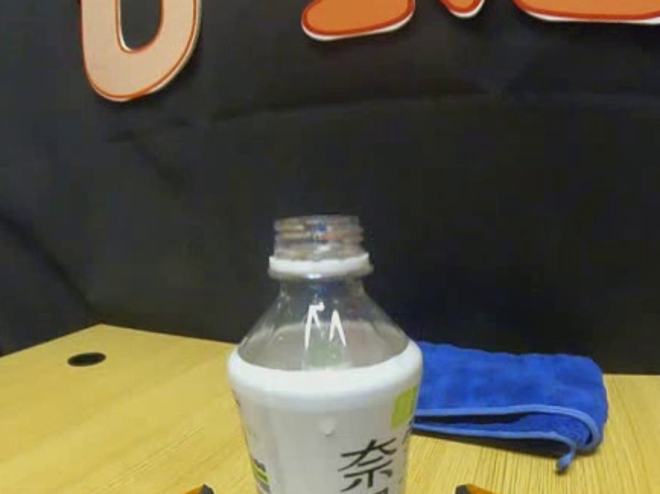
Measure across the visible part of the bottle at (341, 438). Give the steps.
Physical size ~ 4.5 cm
Endpoints: (243, 431), (408, 443)
Size in pixels = sqrt((408 - 243)**2 + (443 - 431)**2) = 165 px
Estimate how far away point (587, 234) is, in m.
0.38
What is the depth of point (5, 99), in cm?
66.3
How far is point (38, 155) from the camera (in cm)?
65.8
